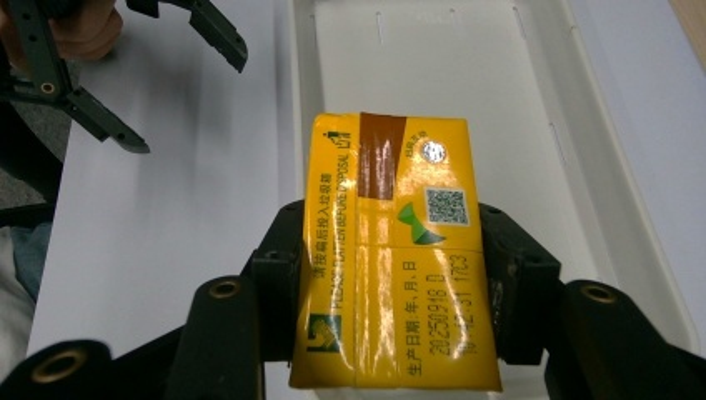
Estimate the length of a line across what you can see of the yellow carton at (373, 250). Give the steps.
Real size: about 3.5 cm
Edges: (306, 250), (479, 252)
Size in the image = sqrt((479 - 306)^2 + (252 - 250)^2) = 173 px
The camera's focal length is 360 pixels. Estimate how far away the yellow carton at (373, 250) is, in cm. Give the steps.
Depth = focal length * real size / size in the image = 360 * 3.5 / 173 = 7.3 cm
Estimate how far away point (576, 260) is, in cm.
23.4
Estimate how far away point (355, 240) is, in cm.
7.4
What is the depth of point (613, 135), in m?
0.226
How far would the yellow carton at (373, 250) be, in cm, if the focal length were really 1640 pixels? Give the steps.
Depth = focal length * real size / size in the image = 1640 * 3.5 / 173 = 33.2 cm
